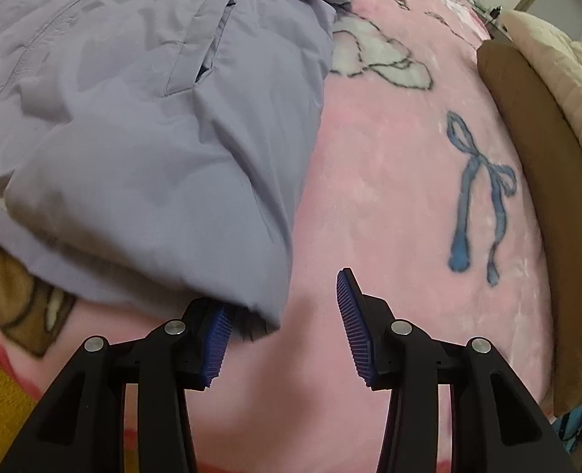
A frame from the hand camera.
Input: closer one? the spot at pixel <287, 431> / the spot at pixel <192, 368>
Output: the spot at pixel <192, 368>
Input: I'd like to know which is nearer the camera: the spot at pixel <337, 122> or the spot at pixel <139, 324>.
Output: the spot at pixel <139, 324>
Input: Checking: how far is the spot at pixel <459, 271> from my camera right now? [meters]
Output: 0.19 metres
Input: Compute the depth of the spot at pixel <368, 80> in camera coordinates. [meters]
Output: 0.25 metres
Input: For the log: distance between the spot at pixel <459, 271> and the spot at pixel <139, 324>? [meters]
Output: 0.22 metres
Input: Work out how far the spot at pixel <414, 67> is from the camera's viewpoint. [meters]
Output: 0.29 metres
